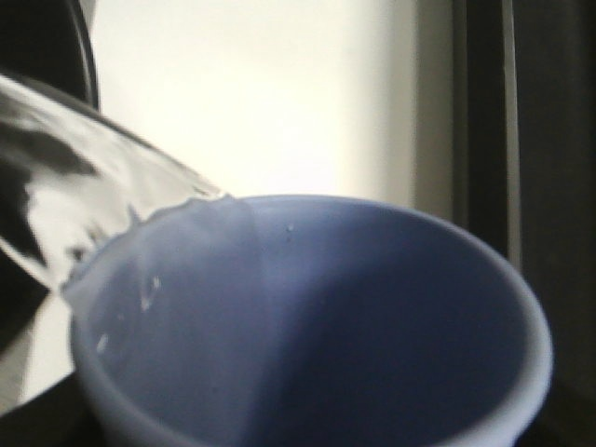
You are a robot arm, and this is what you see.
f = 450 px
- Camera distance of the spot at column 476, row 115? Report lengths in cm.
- 28.6 centimetres
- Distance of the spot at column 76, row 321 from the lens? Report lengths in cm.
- 8.2 centimetres
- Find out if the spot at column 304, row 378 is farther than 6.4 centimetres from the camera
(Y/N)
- Y
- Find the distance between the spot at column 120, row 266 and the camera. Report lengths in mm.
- 96 millimetres
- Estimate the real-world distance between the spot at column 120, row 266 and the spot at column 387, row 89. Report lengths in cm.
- 30.5 centimetres
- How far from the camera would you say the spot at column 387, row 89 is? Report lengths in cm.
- 36.1 centimetres
